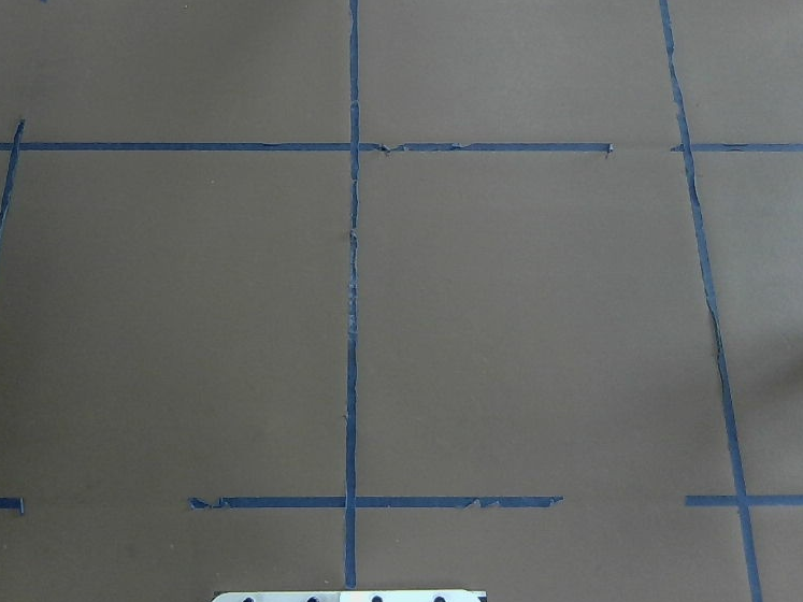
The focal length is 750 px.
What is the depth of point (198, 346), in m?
0.811
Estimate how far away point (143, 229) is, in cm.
85.7
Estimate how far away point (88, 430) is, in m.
0.780
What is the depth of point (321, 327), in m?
0.821
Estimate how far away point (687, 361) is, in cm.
81.2
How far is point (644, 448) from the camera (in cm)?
77.5
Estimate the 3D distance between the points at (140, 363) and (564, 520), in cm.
46.8
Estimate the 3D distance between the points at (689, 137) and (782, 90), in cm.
14.5
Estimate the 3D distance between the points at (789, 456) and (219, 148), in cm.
70.7
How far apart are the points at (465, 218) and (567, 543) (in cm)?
35.5
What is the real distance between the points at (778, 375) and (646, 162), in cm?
27.5
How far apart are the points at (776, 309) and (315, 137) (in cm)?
55.5
